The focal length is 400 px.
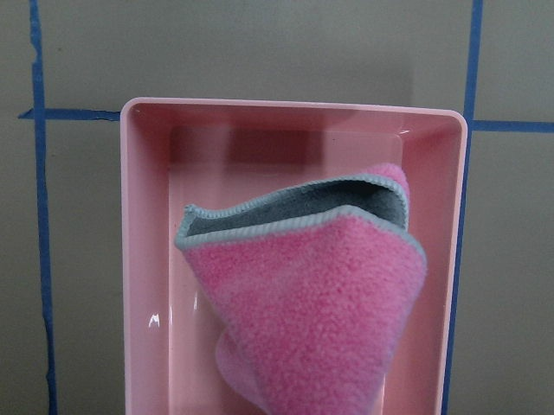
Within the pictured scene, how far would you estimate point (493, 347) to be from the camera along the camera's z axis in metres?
0.425

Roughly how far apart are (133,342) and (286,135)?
0.728 feet

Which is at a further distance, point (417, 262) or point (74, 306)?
point (74, 306)

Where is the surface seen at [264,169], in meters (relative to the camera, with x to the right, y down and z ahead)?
(-0.013, -0.036, 0.385)

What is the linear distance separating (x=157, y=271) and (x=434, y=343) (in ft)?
0.787

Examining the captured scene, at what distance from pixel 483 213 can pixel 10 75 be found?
18.64 inches

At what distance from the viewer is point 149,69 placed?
0.372 meters

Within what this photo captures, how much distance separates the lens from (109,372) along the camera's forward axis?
404mm

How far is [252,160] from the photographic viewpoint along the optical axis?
0.384 meters

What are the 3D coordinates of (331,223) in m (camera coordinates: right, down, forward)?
(0.020, 0.007, 0.154)

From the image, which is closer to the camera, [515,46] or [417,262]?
[417,262]

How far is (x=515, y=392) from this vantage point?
43.2cm

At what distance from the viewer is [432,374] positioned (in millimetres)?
319

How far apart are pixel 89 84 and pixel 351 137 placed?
0.250 m

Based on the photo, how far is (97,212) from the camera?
385 millimetres

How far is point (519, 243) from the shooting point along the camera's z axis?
41.2 centimetres

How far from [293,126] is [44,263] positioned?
27.4cm

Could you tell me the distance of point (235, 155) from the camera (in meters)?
0.382

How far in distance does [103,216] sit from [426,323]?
30.9 cm

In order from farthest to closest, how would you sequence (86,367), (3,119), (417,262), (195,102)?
(86,367)
(3,119)
(195,102)
(417,262)

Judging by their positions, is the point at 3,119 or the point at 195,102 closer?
the point at 195,102

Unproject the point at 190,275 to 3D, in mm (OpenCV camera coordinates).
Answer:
(-86, 68, 393)

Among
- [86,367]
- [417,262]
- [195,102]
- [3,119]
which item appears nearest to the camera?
[417,262]
